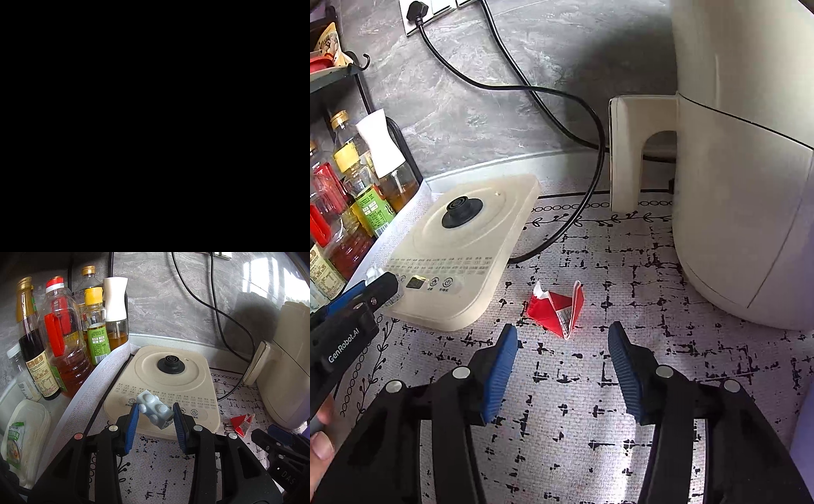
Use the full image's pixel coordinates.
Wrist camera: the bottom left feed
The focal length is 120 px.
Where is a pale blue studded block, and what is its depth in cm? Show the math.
Pixel: (153, 408)
Opposite edges: (138, 394), (170, 424)
Apparent span = sqrt((170 - 138)^2 + (424 - 394)^2) = 44 px
Physical span ≈ 4.5 cm
Distance = focal length * physical span / apparent span = 120 * 4.5 / 44 = 12.3 cm
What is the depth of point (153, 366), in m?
0.237
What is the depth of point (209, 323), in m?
0.260
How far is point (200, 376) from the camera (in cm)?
21.9
